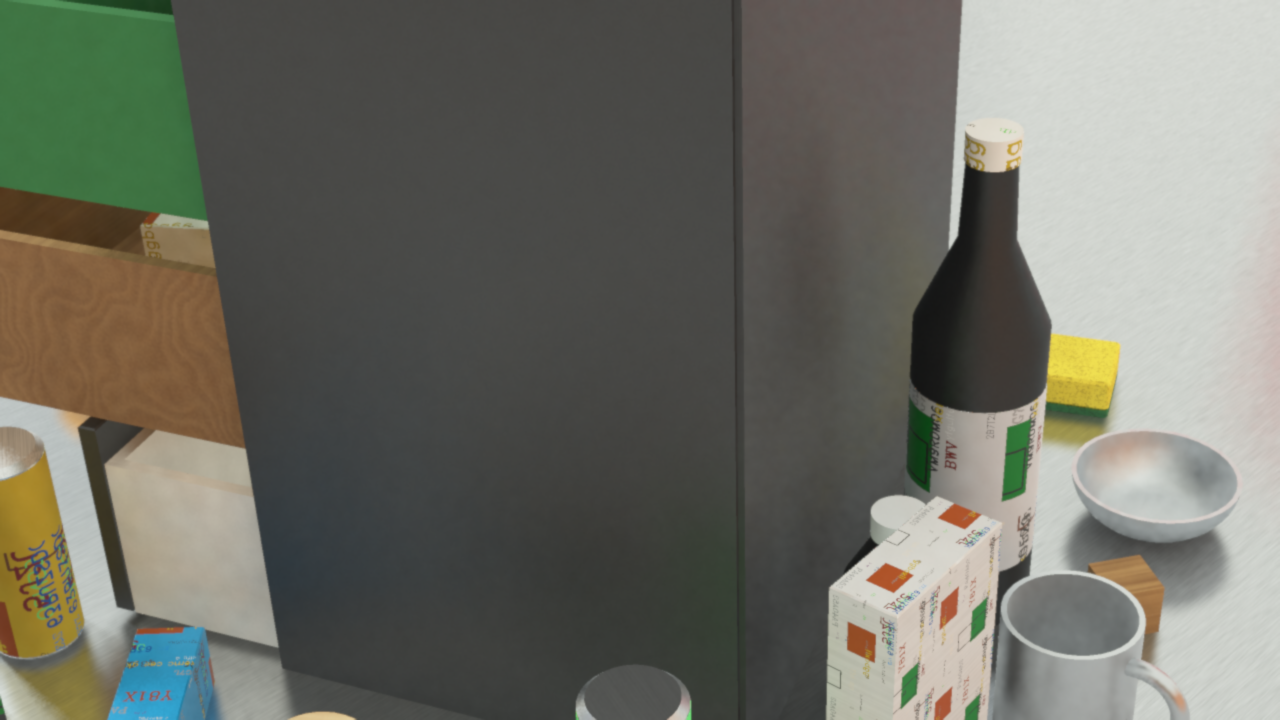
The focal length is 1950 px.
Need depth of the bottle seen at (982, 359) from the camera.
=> about 1042 mm
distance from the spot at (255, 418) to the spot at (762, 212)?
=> about 314 mm
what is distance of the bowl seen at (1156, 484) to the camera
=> about 1246 mm
